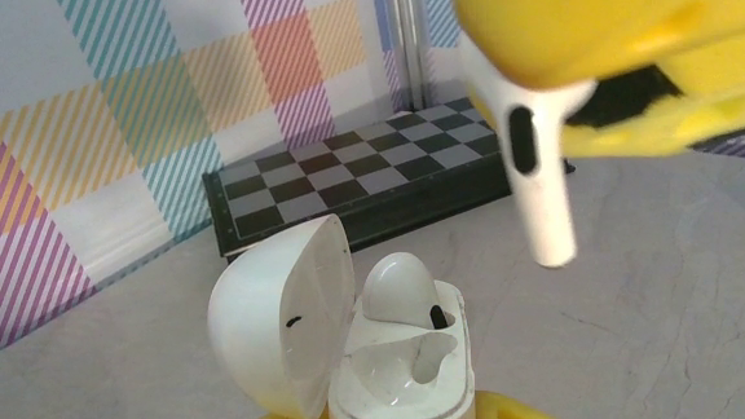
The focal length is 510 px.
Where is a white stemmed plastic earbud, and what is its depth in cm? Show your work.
Position in the image: (401, 291)
Edges: (366, 282), (436, 294)
Size in the image = √((436 − 366)² + (294 − 282)²) = 71 px
Real size ≈ 1.2 cm
Depth = focal length × real size ÷ size in the image = 510 × 1.2 ÷ 71 = 8.6 cm
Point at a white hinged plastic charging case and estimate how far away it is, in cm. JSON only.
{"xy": [305, 348], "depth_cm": 6.7}
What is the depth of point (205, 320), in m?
0.412
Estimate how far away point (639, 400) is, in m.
0.294
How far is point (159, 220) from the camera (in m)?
0.525
